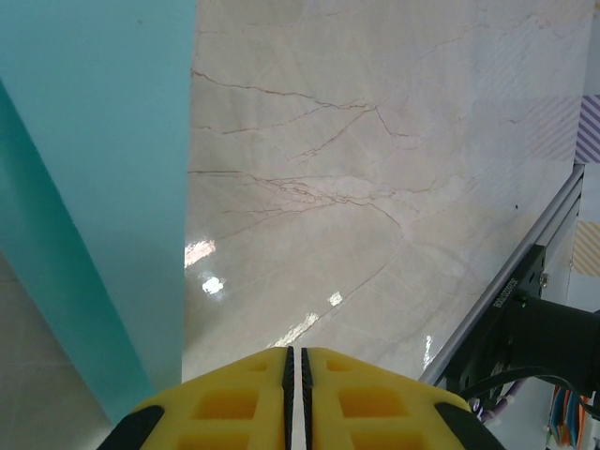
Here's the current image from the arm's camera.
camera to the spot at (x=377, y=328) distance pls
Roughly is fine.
~17cm
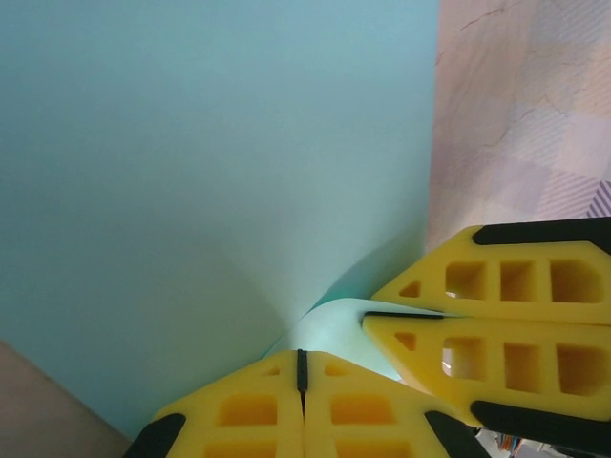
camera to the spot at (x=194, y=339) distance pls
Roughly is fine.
~7cm
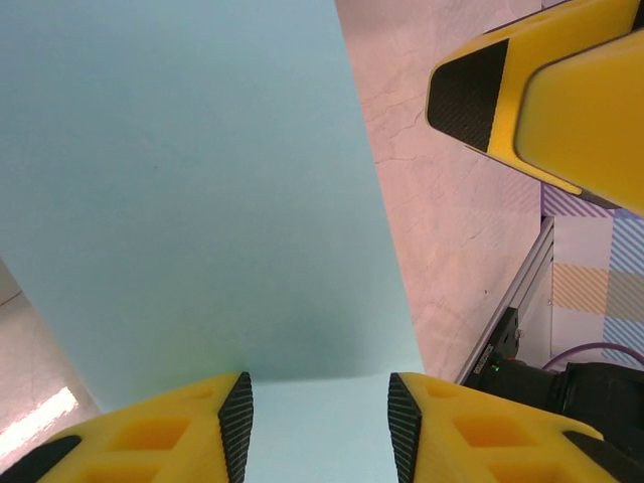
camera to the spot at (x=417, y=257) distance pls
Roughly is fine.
~28cm
